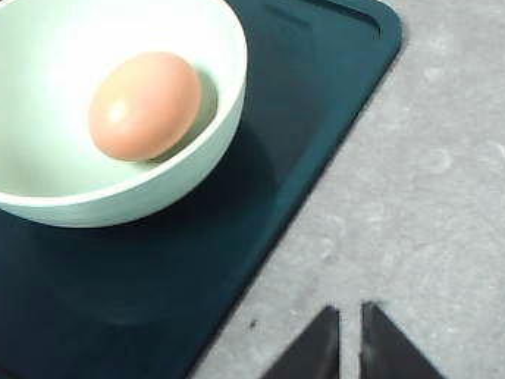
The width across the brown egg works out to 5.3 centimeters.
